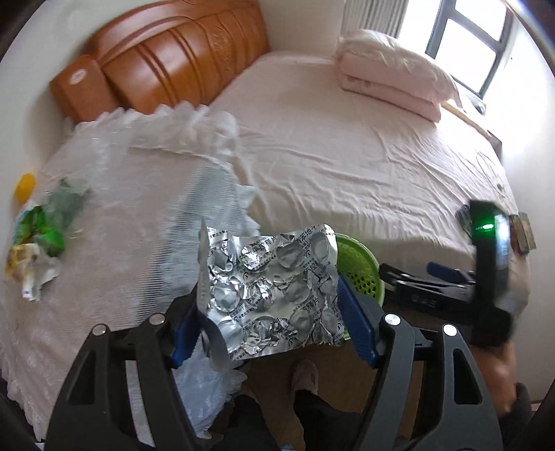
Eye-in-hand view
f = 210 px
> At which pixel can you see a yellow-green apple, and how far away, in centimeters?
Not found
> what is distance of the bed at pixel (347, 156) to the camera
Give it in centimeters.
70.8
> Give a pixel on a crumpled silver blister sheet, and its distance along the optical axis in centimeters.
(274, 291), 11.8 centimetres
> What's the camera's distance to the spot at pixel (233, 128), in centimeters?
30.0
